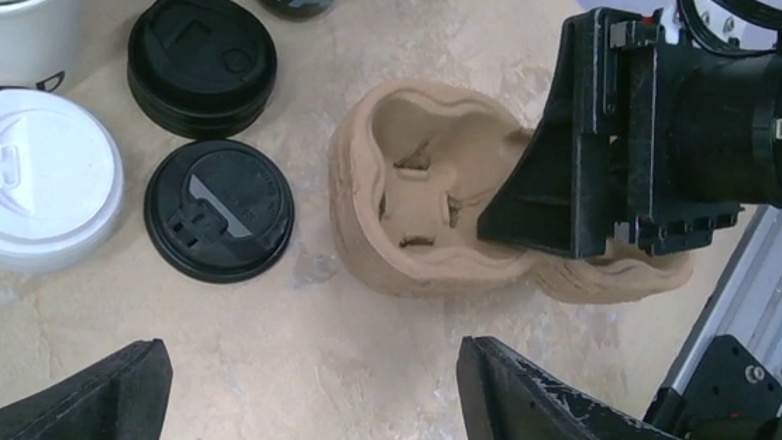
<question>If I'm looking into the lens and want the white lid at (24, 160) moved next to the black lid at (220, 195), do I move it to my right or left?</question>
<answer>left</answer>
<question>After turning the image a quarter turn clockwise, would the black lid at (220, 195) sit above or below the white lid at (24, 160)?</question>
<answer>below</answer>
